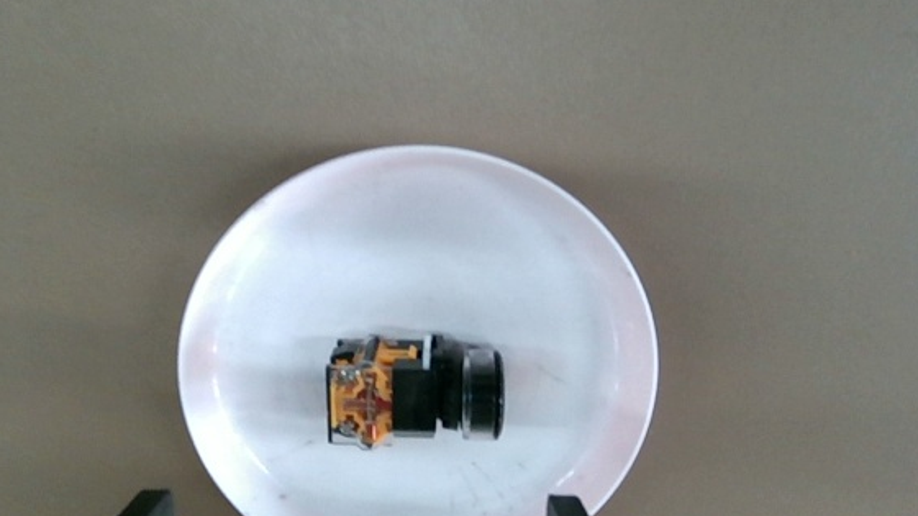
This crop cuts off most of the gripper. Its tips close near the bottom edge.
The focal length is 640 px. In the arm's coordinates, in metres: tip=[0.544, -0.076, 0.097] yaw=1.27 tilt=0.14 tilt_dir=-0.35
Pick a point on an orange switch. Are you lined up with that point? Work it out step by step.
Orange switch: at (415, 390)
Spot straight below the gripper: (377, 388)
Gap right in the picture ≈ 0.015 m
Gap up in the picture ≈ -0.001 m
Picture right, in the arm's axes = (cos(yaw), sin(yaw)) = (cos(1.27), sin(1.27)) = (0.296, 0.955)
Picture up, in the arm's axes = (-sin(yaw), cos(yaw)) = (-0.955, 0.296)
Move = gap right × picture right + gap up × picture up = 0.015 × (0.296, 0.955) + (-0.001) × (-0.955, 0.296) = (0.005, 0.014) m
Target = tip + move = (0.544, -0.076) + (0.005, 0.014) = (0.549, -0.062) m
Length of the move = √(0.005² + 0.014²) = 0.015 m
Lined up (within 0.02 m)? 0.015 < 0.02, so yes
